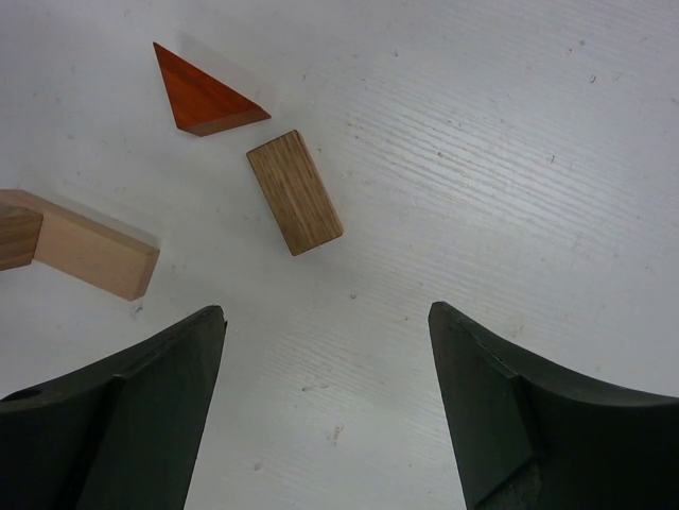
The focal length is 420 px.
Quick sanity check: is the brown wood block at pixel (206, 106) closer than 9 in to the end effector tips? Yes.
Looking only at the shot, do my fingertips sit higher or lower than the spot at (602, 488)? Higher.
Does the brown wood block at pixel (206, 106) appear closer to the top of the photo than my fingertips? Yes.
